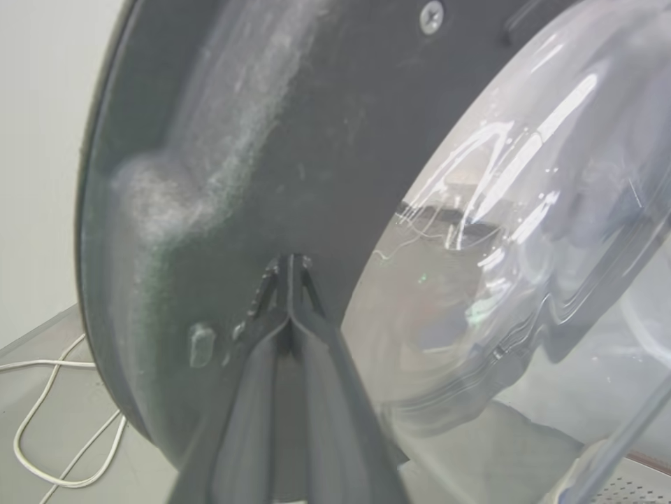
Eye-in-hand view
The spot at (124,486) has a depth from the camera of 52.8 centimetres.
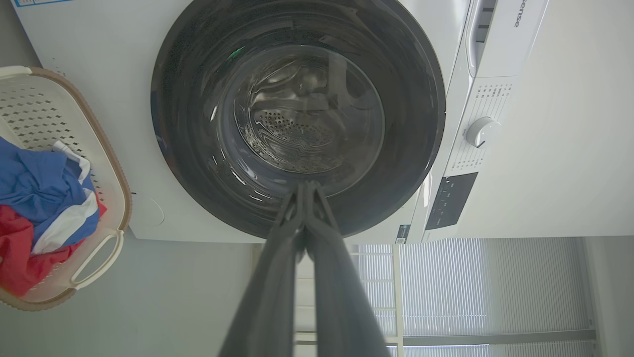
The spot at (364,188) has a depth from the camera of 49.7 centimetres.
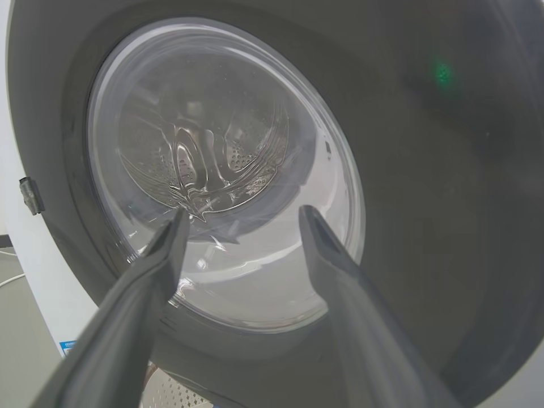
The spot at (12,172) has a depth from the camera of 32.6 centimetres.
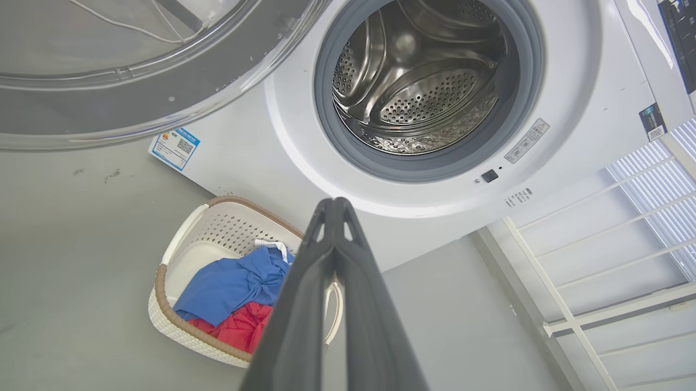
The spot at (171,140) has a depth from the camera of 51.8 centimetres.
